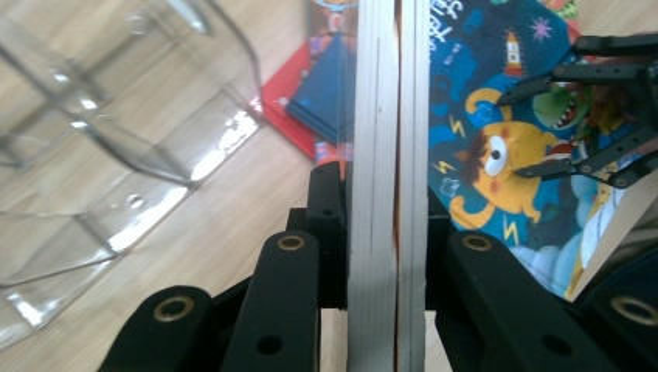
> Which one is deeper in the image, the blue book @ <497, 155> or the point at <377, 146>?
The blue book @ <497, 155>
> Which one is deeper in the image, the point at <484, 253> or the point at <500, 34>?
The point at <500, 34>
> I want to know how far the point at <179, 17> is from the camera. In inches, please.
Roughly 11.2 in
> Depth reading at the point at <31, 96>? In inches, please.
Roughly 10.5 in
